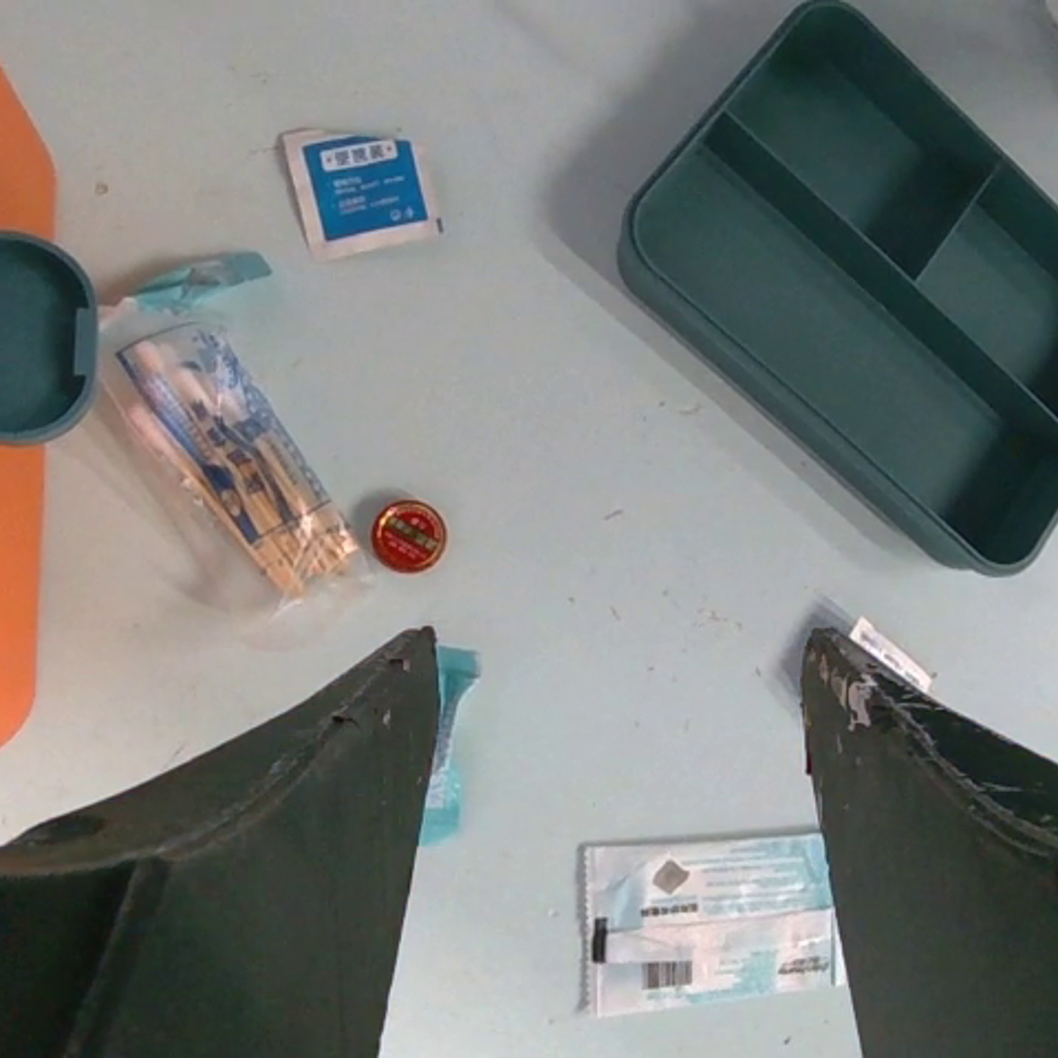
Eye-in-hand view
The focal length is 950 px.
**Question:** Between saying the printed packet @ [710, 918] is on the photo's right and saying it is on the photo's left, which is the mistake, the first or the second?
**Answer:** The second

**Question:** If a tool must reach the printed packet @ [710, 918] from the side facing the cotton-swab packet @ [225, 461], is that right or left, from the camera's view?
**Answer:** Left

**Question:** Which side of the cotton-swab packet @ [225, 461] would I tap, right or left as seen in the image, to move it farther from the small red round cap @ [411, 532]?
**Answer:** Right

